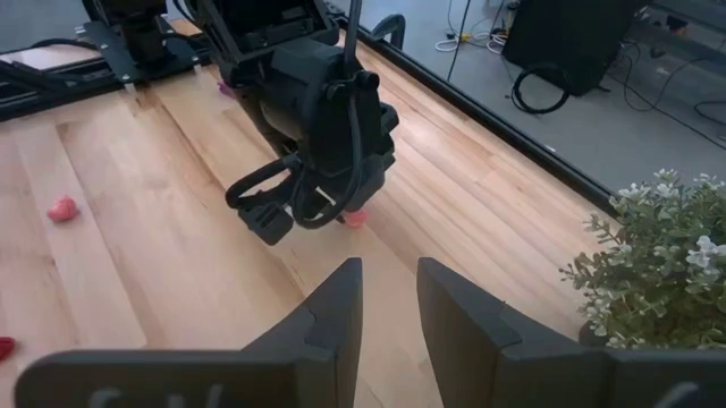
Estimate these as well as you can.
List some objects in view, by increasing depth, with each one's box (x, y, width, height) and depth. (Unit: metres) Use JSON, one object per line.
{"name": "green potted plant", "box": [560, 170, 166, 179], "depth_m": 0.246}
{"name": "dark red object", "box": [47, 195, 31, 27], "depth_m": 0.400}

